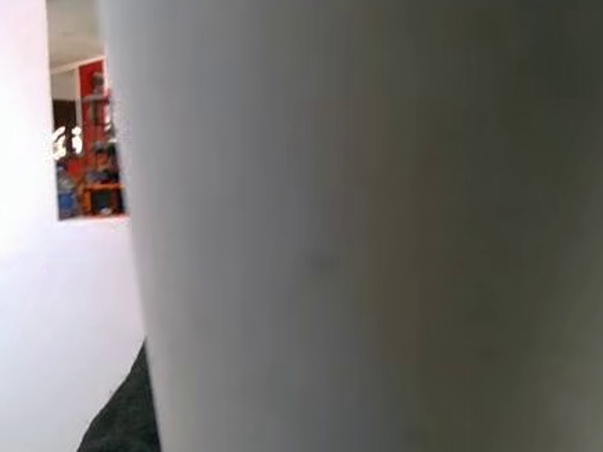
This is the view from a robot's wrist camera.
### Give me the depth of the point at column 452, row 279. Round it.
Estimated at 5 centimeters.

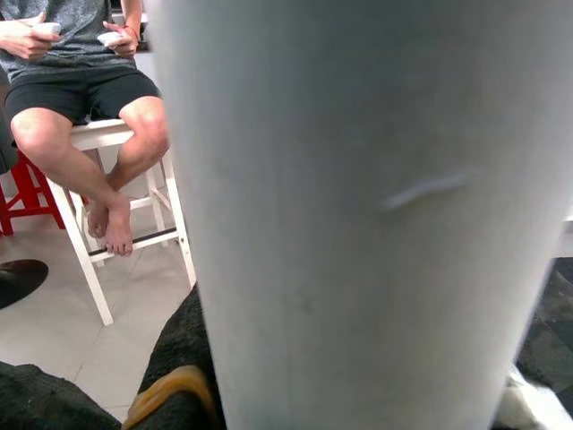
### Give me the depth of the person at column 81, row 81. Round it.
Estimated at 100 centimeters.

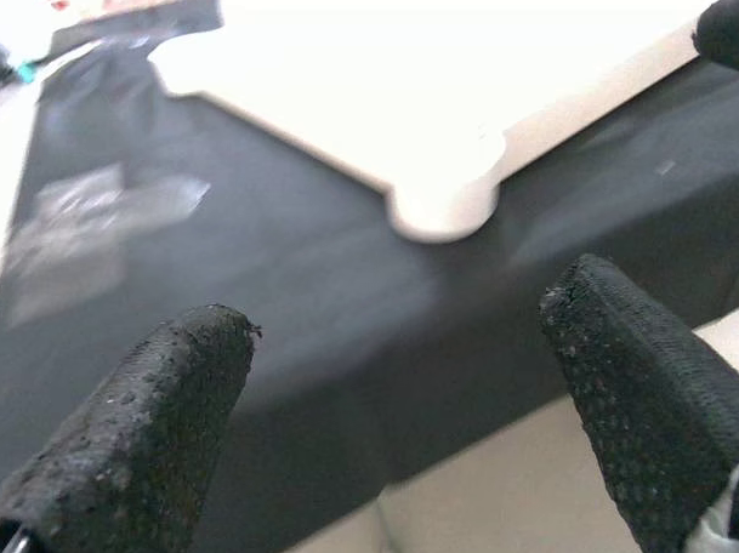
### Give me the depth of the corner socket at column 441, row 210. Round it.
Estimated at 24 centimeters.

